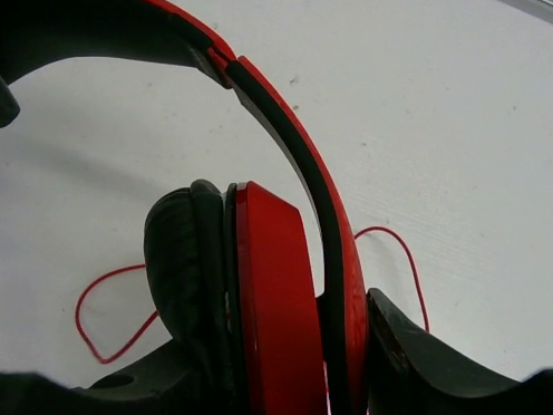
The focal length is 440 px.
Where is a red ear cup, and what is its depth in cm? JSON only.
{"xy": [282, 338], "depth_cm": 9.1}
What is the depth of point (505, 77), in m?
0.436
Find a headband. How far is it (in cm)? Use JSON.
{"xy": [333, 227], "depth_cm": 11.2}
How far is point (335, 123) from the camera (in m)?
0.398
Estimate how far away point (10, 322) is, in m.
0.324
